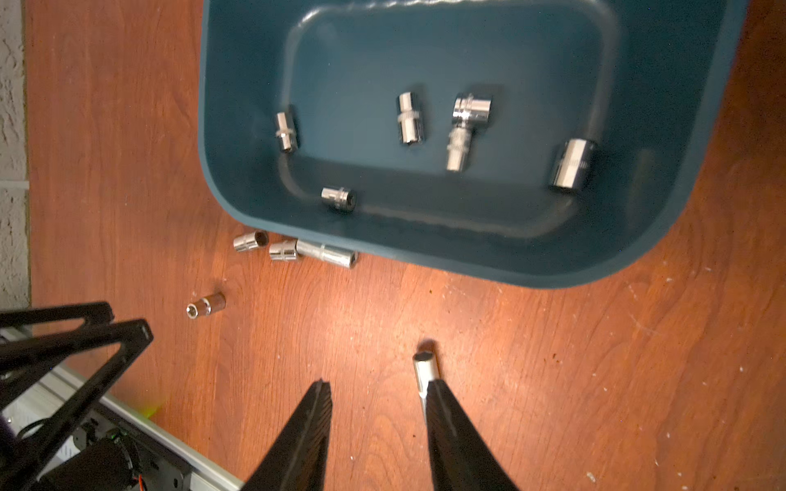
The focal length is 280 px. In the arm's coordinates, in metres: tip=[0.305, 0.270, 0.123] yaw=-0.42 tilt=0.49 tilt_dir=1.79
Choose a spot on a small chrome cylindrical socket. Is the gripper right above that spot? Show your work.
Small chrome cylindrical socket: pixel (208, 304)
Going straight down, the gripper lands at: (431, 305)
Error right in the image ≈ -0.203 m
Error up in the image ≈ -0.015 m
Image right, in the arm's axes = (cos(yaw), sin(yaw)) = (cos(-0.42), sin(-0.42)) = (0.913, -0.408)
Image up, in the arm's axes = (-sin(yaw), cos(yaw)) = (0.408, 0.913)
Move = error right × image right + error up × image up = -0.203 × (0.913, -0.408) + (-0.015) × (0.408, 0.913) = (-0.191, 0.069) m
New position = tip + move = (0.305, 0.270) + (-0.191, 0.069) = (0.114, 0.339) m
Distance to move = √((-0.191)² + 0.069²) = 0.203 m
Lined up (within 0.02 m)? 0.203 ≥ 0.02, so no
